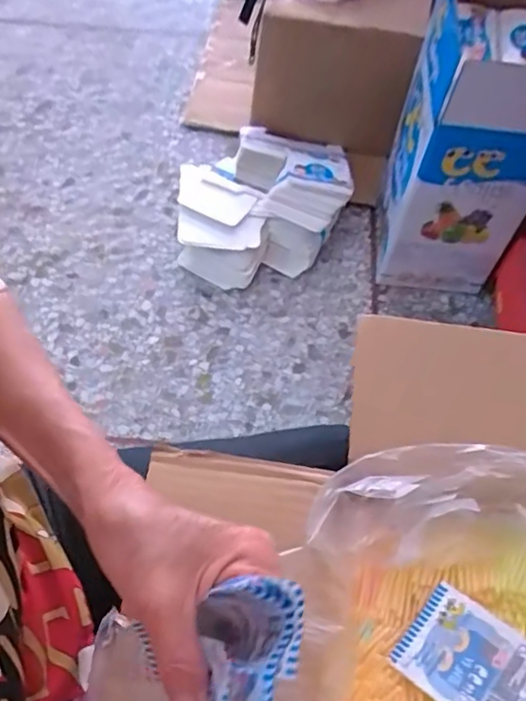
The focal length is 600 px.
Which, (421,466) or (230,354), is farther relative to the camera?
(230,354)

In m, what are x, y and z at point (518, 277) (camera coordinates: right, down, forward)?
(0.539, -0.130, 1.382)

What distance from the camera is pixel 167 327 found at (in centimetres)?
129.1

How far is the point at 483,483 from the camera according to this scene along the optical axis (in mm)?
399

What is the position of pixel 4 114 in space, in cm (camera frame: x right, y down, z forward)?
(-63.8, -54.5, 157.8)

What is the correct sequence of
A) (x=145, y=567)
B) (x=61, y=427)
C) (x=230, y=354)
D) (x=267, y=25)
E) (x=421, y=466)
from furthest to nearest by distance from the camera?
(x=267, y=25), (x=230, y=354), (x=421, y=466), (x=61, y=427), (x=145, y=567)

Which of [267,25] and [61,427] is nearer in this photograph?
[61,427]

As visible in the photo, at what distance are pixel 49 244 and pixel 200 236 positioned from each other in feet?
1.208

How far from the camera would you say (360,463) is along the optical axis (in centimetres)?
38.6

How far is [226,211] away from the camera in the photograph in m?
1.408

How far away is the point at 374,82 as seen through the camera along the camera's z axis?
58.20 inches

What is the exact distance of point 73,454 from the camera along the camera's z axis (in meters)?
0.293

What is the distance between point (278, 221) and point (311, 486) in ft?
3.308

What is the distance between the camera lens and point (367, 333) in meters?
0.477

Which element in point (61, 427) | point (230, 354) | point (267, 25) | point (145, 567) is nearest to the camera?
point (145, 567)

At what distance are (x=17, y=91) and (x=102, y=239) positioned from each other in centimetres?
50.3

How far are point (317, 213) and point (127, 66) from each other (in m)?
0.746

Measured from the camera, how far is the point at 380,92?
1.502 meters

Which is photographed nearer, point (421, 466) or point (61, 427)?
point (61, 427)

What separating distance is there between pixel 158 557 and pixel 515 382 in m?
0.348

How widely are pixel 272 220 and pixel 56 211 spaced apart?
1.669ft

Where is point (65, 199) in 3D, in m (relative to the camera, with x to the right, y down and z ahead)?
(-0.462, -0.324, 1.461)

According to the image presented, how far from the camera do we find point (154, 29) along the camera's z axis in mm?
1786
